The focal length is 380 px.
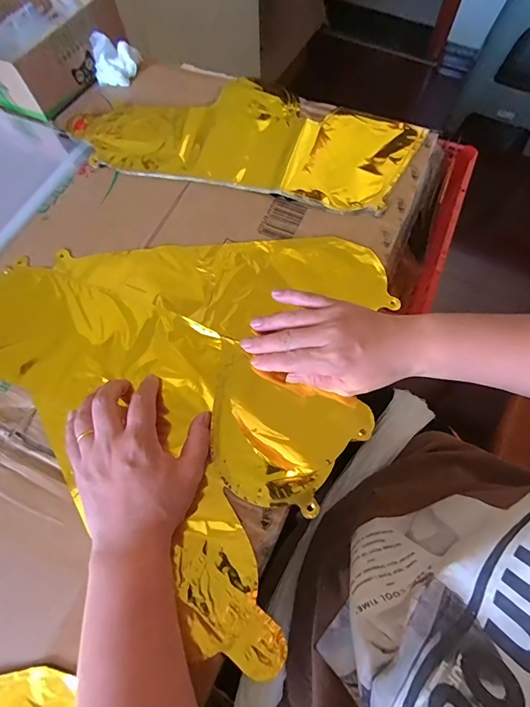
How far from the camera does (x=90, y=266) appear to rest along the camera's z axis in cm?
41.1

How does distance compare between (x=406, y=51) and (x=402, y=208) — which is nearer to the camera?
(x=402, y=208)

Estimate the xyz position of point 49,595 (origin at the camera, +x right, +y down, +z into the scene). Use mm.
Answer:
(-167, 188, 299)

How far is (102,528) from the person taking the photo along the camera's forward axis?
0.925 ft

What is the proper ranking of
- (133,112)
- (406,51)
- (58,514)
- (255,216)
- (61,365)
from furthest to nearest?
(406,51) → (133,112) → (255,216) → (61,365) → (58,514)

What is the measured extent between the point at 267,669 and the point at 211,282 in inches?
13.14

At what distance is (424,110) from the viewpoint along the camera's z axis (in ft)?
5.883

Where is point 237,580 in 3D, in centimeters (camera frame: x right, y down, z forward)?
(-2.2, 18.0, 30.6)

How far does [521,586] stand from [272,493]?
0.594 feet

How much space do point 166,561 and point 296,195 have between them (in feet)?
1.260

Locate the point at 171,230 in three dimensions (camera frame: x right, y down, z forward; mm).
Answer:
(-106, -140, 438)

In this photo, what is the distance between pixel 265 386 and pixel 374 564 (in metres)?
0.178

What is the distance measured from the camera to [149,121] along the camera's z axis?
490 millimetres

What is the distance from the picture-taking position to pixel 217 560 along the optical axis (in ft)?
1.022

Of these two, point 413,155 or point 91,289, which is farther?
point 413,155

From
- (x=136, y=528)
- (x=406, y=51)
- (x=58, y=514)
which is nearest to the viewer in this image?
(x=136, y=528)

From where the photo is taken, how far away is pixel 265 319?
1.224ft

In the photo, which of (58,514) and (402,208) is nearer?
(58,514)

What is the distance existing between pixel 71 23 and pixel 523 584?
2.341 ft

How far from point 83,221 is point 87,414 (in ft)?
0.793

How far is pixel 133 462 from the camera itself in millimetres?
293

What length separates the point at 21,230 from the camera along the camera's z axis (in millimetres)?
441

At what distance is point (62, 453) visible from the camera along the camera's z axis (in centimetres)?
33.2
